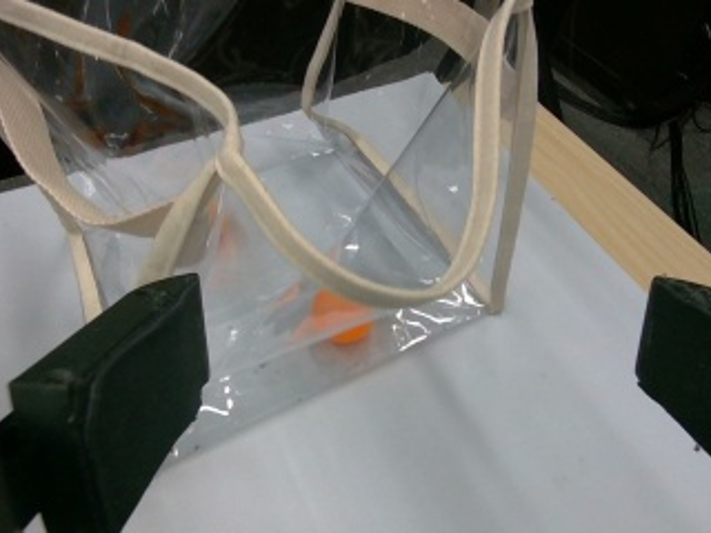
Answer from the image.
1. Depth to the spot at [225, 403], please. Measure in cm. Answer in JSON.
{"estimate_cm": 29.9}
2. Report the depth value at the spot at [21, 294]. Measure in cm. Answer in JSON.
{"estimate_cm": 34.8}
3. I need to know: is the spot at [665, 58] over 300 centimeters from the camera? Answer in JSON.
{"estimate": false}
